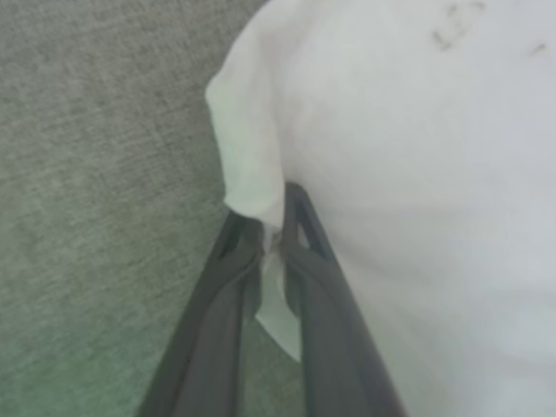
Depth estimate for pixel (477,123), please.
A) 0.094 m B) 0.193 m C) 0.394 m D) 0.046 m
A
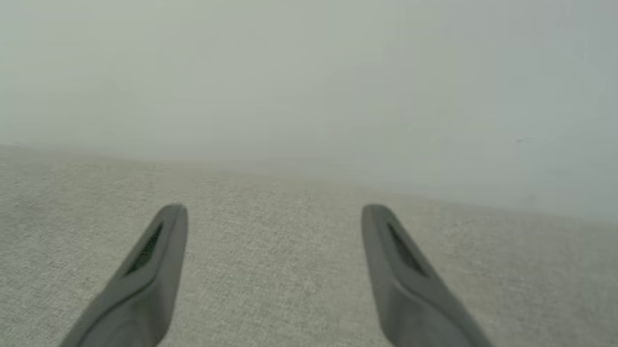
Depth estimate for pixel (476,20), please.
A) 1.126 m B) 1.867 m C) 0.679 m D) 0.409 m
D
